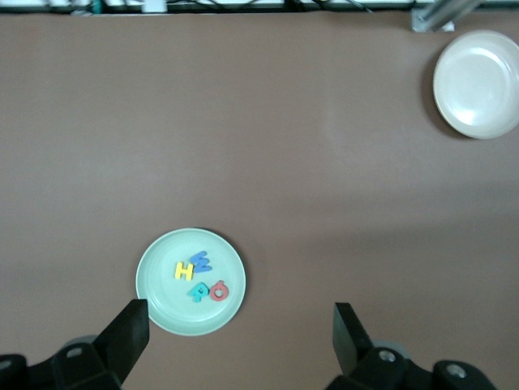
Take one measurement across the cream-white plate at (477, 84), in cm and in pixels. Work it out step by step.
Actual span ≈ 20.0 cm
Edge pixels: (475, 31), (475, 138)
Span in the image = 138 - 31 = 107 px
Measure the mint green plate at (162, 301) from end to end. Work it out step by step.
Actual span ≈ 20.0 cm
Edge pixels: (135, 282), (246, 282)
Span in the image = 246 - 135 = 111 px
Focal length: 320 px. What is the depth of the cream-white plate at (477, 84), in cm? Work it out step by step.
Depth = focal length · actual span / span in the image = 320 · 20.0 / 107 = 59.8 cm
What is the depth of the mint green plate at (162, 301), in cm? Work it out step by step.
Depth = focal length · actual span / span in the image = 320 · 20.0 / 111 = 57.7 cm
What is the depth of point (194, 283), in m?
0.589
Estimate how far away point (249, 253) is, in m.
0.602
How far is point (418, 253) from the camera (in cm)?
62.9
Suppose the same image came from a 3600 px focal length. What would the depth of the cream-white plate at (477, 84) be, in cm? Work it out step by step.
Depth = focal length · actual span / span in the image = 3600 · 20.0 / 107 = 672.9 cm
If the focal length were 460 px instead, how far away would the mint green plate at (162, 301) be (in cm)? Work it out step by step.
Depth = focal length · actual span / span in the image = 460 · 20.0 / 111 = 82.9 cm
